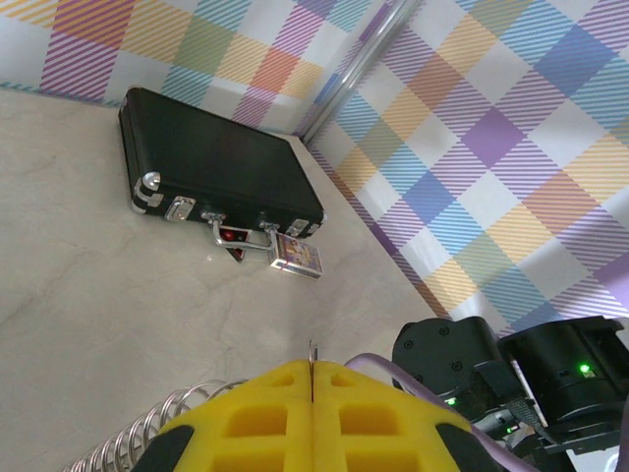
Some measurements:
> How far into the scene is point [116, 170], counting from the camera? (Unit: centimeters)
Its depth is about 51.3 centimeters.
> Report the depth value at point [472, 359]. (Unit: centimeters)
It's about 24.4 centimeters away.
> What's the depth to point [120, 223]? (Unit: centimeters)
The camera is 45.8 centimeters from point [120, 223].
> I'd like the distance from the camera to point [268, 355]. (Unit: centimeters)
46.4 centimeters.
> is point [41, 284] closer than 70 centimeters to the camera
yes
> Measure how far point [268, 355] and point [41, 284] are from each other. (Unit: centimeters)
They're about 24.8 centimeters apart.
